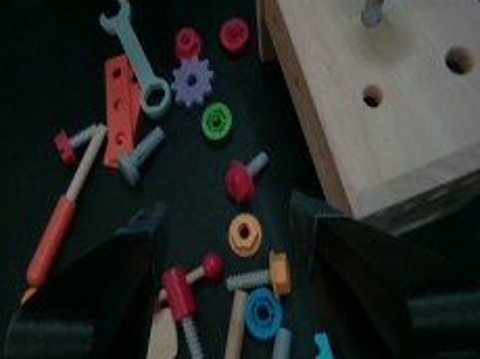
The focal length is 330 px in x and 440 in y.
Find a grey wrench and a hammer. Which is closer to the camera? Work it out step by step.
Grey wrench: pixel (134, 55), depth ≈ 38.6 cm
Hammer: pixel (59, 222), depth ≈ 33.9 cm
Comparison: 33.9 < 38.6
Answer: hammer
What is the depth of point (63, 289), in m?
0.081
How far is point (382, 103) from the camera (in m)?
0.215
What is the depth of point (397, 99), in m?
0.213
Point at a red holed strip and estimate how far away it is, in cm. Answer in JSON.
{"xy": [117, 88], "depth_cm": 38.3}
